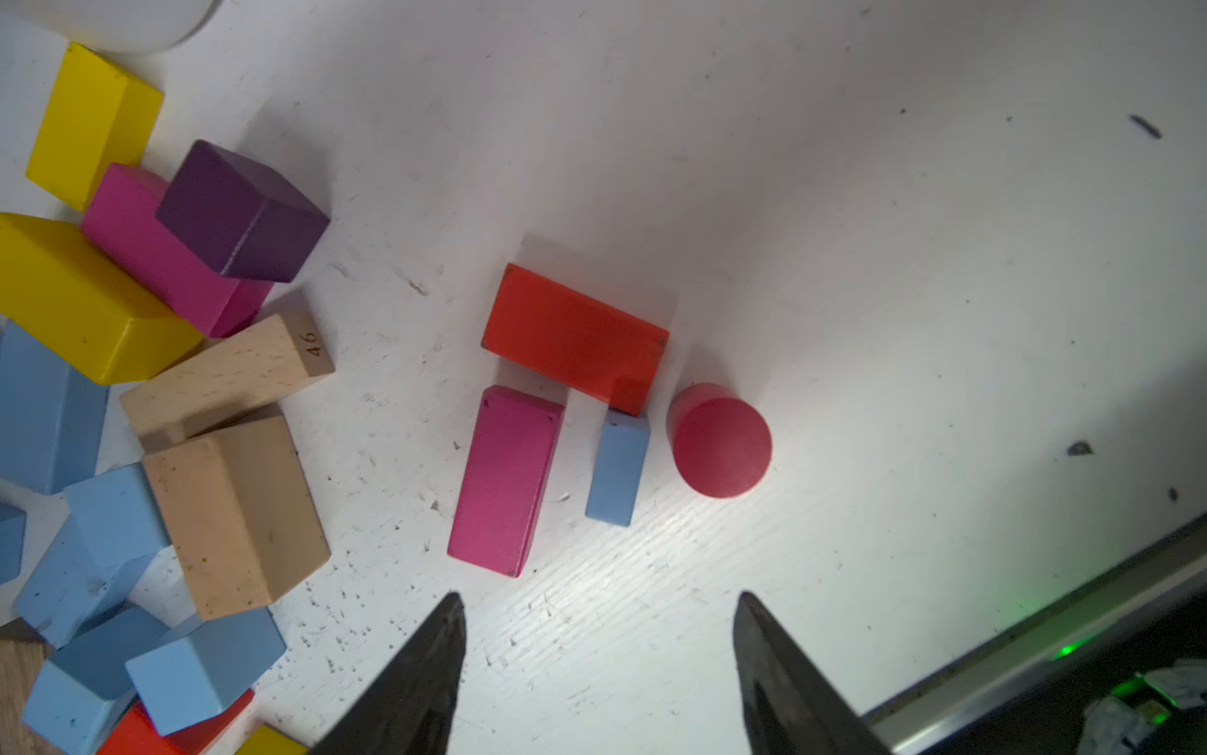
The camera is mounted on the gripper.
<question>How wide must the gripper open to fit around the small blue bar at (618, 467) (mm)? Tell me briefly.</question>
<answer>About 14 millimetres, judging by the image.</answer>
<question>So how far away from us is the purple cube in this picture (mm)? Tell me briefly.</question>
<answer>Close to 133 millimetres.</answer>
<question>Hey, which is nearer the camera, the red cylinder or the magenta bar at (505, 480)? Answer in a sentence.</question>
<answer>The red cylinder is closer.</answer>
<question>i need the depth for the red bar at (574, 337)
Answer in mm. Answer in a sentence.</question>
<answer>It's roughly 143 millimetres from the lens.</answer>
